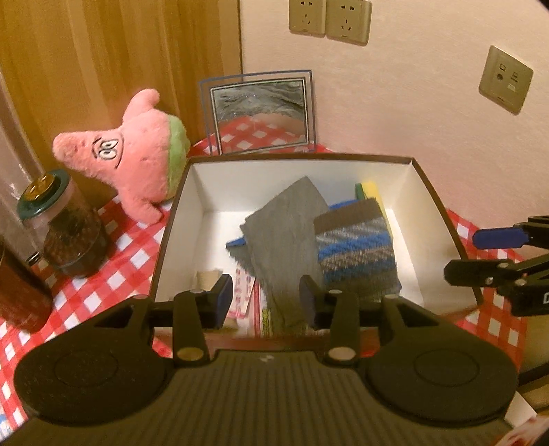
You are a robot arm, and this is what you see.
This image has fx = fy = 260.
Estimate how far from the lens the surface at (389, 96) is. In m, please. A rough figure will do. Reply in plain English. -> From where the picture was taken, the surface at (389, 96) is about 0.40m away.
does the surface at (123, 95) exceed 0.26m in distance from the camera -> yes
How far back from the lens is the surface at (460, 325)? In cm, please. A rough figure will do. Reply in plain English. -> In camera coordinates, the surface at (460, 325) has a depth of 29cm.
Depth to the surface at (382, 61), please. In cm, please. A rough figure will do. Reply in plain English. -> The depth of the surface at (382, 61) is 36cm.
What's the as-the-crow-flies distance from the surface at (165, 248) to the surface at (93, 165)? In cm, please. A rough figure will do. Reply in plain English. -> The real-world distance between the surface at (165, 248) and the surface at (93, 165) is approximately 22cm.
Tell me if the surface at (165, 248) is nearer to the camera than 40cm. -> yes
